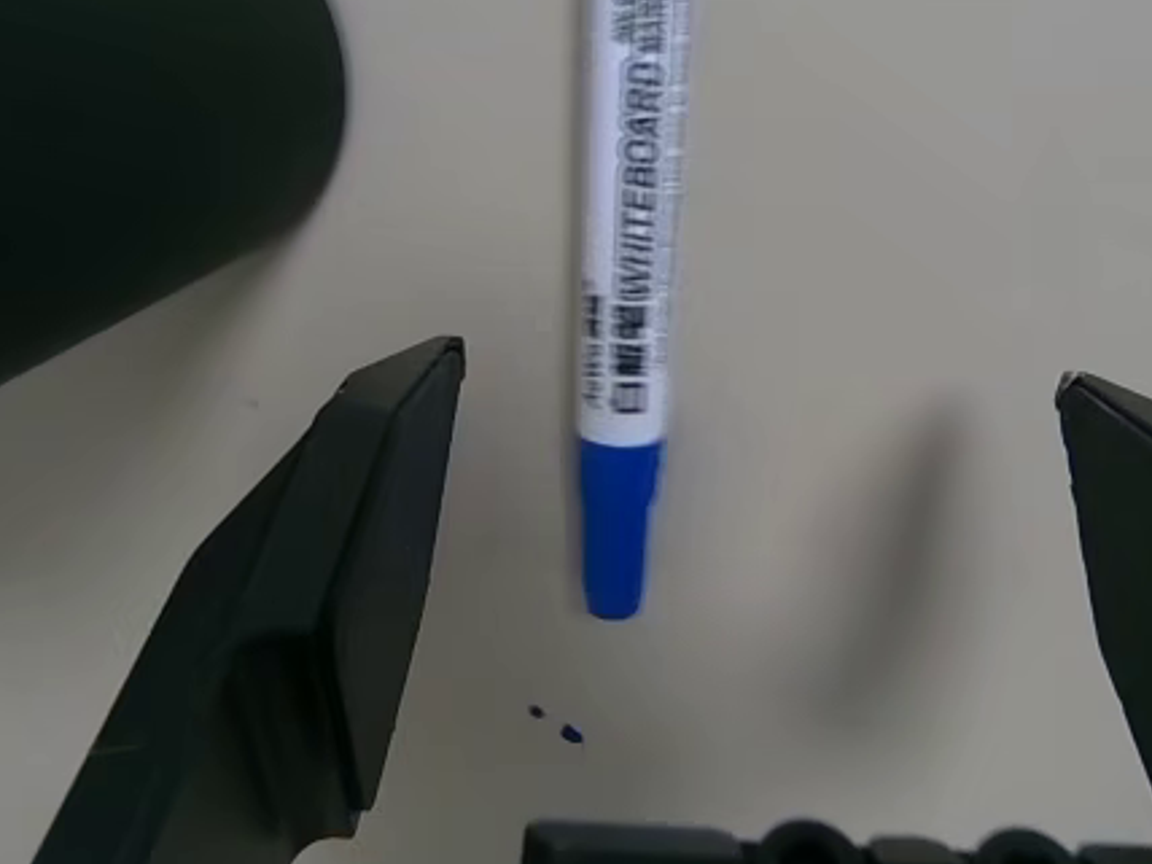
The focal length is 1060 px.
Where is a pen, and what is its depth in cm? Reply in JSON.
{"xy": [631, 240], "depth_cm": 15.1}
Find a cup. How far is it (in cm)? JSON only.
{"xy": [25, 92], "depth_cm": 9.5}
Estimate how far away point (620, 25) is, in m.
0.141
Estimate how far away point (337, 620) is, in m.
0.081
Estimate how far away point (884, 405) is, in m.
0.162
